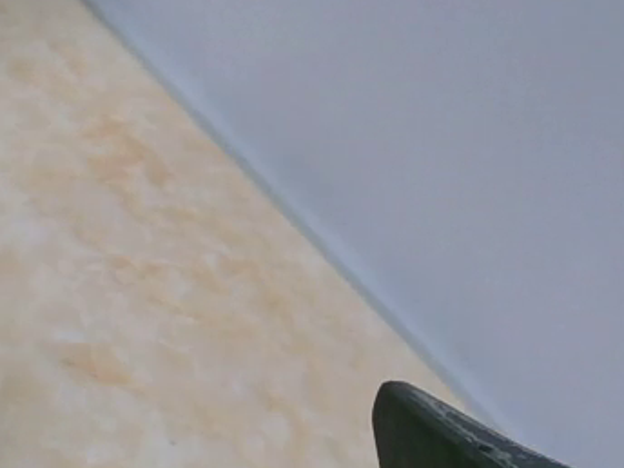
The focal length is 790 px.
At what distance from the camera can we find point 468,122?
2.063 ft

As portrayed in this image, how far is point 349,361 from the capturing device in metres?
0.638

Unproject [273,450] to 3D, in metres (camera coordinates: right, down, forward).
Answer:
(-0.028, 0.151, 0.544)

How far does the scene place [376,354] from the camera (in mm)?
659

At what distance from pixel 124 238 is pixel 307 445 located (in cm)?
20.3

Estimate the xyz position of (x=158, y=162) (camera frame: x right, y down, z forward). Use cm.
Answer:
(-12.8, -6.0, 64.7)

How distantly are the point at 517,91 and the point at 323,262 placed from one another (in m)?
0.203

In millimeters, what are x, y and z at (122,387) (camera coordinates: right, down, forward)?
(-126, 102, 504)

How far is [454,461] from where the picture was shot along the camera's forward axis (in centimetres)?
11.3

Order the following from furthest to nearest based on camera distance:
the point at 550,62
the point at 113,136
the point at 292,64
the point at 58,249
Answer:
the point at 292,64
the point at 113,136
the point at 550,62
the point at 58,249

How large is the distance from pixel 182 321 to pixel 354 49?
0.844ft

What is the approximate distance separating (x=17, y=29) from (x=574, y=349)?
0.524 metres

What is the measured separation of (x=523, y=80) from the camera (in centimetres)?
59.9

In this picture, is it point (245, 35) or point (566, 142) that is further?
point (245, 35)

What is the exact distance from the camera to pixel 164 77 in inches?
28.75

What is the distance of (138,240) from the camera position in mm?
585

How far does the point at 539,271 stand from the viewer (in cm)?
64.8

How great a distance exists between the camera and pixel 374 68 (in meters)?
0.646

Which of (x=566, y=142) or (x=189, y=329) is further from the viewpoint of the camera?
(x=566, y=142)

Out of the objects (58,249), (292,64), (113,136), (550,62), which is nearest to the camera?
(58,249)

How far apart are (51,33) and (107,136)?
0.117 meters

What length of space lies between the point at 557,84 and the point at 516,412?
0.282 meters

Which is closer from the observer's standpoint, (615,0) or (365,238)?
(615,0)
